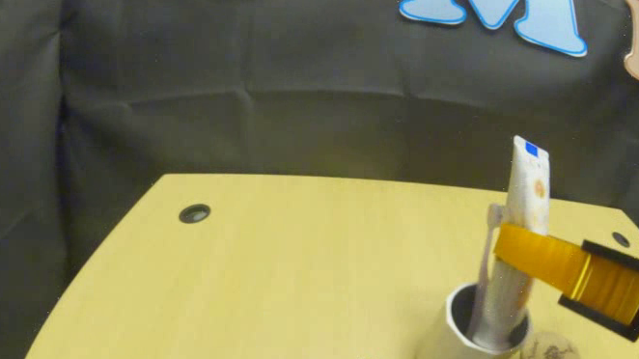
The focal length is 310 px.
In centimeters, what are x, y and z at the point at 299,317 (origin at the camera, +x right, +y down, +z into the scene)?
(-2.1, 16.6, 29.4)

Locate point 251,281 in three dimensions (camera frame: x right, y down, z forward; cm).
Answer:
(-8.3, 13.7, 34.1)

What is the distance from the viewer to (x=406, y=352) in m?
0.254

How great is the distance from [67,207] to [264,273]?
779mm

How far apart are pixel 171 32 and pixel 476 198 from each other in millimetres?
758

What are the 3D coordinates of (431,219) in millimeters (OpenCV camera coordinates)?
(185, 69, 474)

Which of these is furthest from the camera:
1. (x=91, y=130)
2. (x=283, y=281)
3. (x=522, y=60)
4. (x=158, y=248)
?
(x=91, y=130)

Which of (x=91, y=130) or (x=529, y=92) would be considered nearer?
(x=529, y=92)

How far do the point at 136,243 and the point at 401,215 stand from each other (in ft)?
1.385

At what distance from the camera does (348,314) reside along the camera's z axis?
0.301 meters

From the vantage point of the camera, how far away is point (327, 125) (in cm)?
59.7

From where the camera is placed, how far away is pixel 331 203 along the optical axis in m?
0.511

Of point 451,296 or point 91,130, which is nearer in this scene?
point 451,296

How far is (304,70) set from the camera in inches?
22.01

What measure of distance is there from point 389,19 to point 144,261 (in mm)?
612

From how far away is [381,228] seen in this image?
0.449m

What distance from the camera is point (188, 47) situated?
0.566 m

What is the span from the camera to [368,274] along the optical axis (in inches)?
14.08

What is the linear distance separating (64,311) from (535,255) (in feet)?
1.650

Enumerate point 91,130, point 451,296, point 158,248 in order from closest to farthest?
point 451,296 < point 158,248 < point 91,130

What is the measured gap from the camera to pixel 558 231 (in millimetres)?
446

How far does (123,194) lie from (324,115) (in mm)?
598

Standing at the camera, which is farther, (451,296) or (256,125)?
(256,125)
